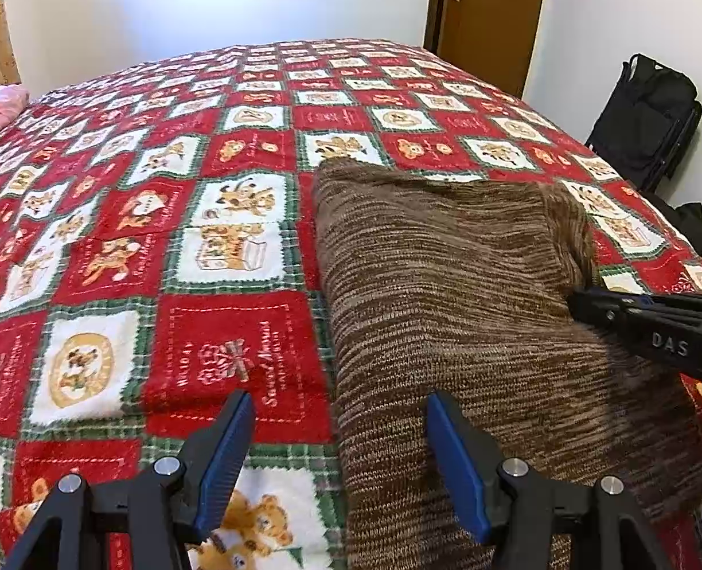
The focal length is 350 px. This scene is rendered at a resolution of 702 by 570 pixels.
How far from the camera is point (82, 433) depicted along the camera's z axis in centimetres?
11.4

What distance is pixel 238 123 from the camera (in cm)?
34.7

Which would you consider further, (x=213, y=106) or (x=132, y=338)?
(x=213, y=106)

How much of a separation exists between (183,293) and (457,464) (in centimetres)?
15.8

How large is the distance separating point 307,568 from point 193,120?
1.400ft

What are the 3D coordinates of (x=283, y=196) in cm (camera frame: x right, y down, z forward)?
(-4.9, -6.5, 25.0)

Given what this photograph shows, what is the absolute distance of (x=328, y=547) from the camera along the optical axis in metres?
0.101

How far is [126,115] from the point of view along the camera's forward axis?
0.372 meters

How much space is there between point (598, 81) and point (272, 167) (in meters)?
2.345

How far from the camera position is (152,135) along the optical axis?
1.061 ft

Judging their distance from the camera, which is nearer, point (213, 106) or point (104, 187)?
point (104, 187)

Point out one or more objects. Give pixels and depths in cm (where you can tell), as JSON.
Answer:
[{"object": "black bag", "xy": [645, 117]}, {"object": "brown striped knit garment", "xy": [467, 335], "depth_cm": 13.7}]

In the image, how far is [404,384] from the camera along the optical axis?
11.9 centimetres

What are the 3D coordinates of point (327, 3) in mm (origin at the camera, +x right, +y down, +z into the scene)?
(-107, -1496, 1428)

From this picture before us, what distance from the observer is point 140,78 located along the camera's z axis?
0.541m

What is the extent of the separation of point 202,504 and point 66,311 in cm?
16.6

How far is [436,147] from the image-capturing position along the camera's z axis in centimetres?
35.3

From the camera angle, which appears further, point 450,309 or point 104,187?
point 104,187
